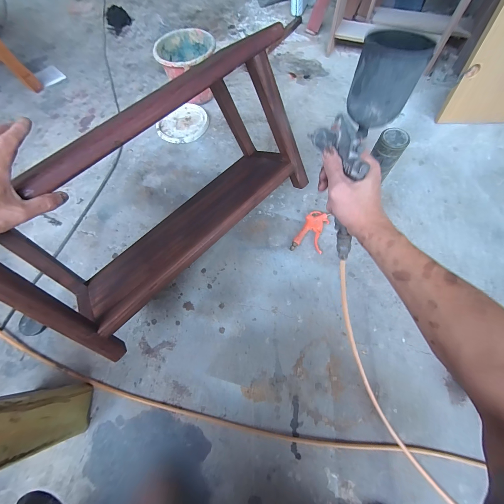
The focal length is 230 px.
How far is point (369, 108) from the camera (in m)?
0.285
